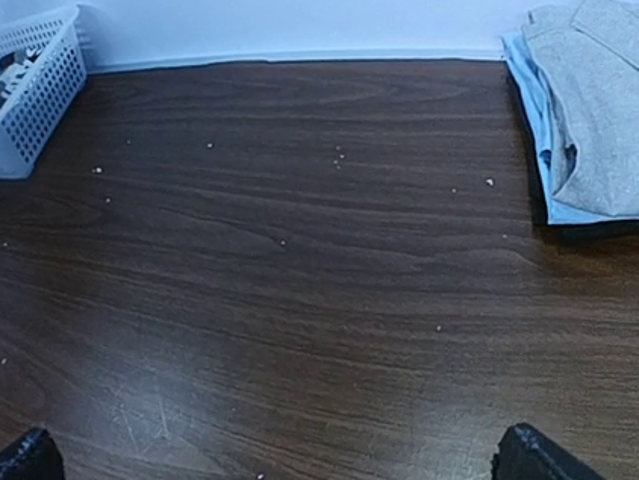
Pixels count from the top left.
[request] Is the pixel column number of the light blue shirt @ x=538, y=135 higher than that of the image's centre column?
[reply] yes
[request] Which side border of the image, left or right, has less space between it and the light blue shirt @ x=538, y=135?
[reply] right
